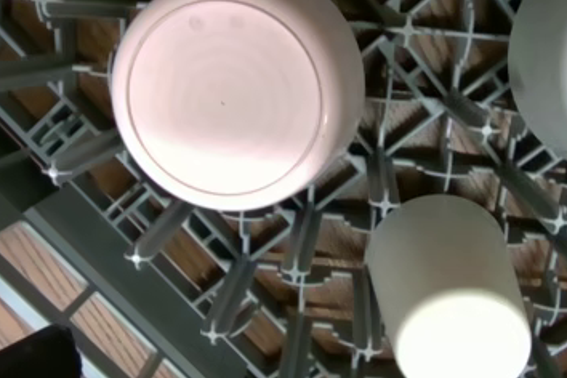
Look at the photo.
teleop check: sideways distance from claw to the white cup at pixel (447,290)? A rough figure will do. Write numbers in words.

Right five centimetres.

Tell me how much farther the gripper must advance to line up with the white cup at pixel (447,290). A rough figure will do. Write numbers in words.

Ten centimetres.

